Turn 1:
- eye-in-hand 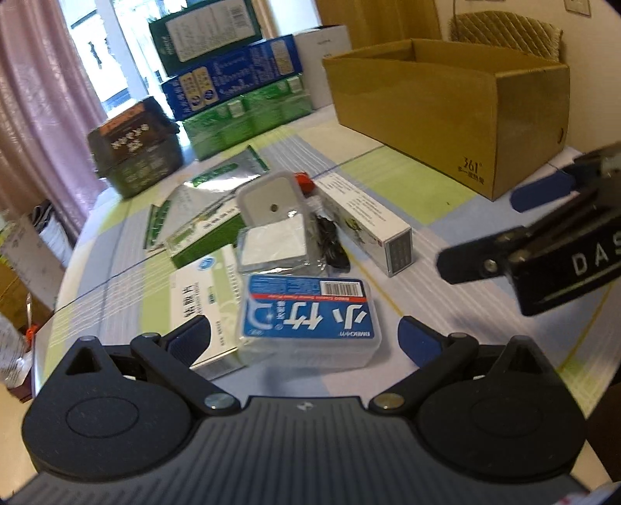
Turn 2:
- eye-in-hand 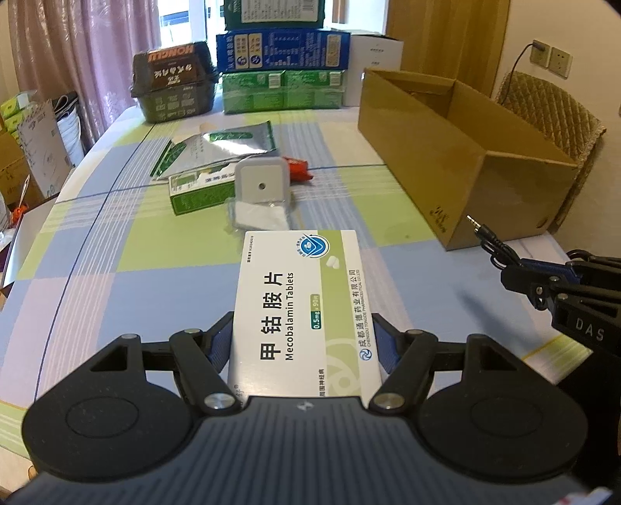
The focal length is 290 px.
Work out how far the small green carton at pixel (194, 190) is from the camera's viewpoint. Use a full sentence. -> Relative to the camera, the small green carton at pixel (194, 190) sits at a depth of 337 mm.
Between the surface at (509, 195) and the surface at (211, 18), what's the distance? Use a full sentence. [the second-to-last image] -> The direct distance between the surface at (509, 195) and the surface at (211, 18) works out to 562 mm.
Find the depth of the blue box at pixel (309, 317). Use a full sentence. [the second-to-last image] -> The image puts the blue box at pixel (309, 317) at a depth of 163 mm.
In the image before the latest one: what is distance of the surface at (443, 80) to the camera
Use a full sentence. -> The surface at (443, 80) lies at roughly 224 mm from the camera.
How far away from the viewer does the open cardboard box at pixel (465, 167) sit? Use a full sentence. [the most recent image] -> Seen from the camera, the open cardboard box at pixel (465, 167) lies at a depth of 251 mm.
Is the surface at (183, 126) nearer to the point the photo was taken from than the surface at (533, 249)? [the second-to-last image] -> No
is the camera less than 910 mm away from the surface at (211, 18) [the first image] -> Yes
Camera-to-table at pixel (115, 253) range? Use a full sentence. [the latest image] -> In camera coordinates, the table at pixel (115, 253) has a depth of 296 mm.
